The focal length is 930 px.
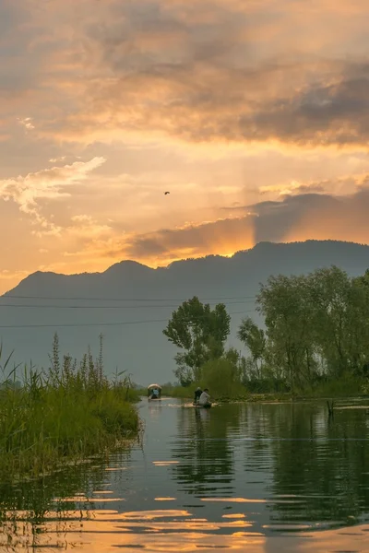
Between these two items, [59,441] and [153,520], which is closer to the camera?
[153,520]

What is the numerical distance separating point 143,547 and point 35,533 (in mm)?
2109

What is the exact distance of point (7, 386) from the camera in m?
21.6

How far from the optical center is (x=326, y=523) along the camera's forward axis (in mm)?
13438

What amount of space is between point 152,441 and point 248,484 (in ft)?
46.2

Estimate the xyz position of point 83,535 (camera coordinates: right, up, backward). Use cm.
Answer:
(-145, -372, -1330)

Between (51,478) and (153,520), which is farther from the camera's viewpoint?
(51,478)

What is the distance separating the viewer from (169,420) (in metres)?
48.8

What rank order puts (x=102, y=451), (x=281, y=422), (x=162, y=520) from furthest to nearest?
(x=281, y=422) → (x=102, y=451) → (x=162, y=520)

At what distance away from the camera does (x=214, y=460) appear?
2394 cm

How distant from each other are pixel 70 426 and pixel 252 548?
13.6 meters

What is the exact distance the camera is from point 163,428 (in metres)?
41.0

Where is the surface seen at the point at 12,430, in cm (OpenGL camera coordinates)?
(-379, -340, -2036)

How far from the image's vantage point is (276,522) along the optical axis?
44.9 ft

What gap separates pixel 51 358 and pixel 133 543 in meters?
15.7

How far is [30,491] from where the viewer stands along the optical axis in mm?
17797

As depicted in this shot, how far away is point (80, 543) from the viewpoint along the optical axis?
41.7 ft

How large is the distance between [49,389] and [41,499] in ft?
27.6

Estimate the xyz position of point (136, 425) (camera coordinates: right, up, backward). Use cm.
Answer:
(-186, -585, -3631)

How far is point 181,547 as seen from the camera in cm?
1209

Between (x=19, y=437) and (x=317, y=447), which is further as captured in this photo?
(x=317, y=447)

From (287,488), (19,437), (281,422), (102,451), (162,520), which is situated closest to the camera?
(162,520)

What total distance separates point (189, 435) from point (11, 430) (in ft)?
50.4
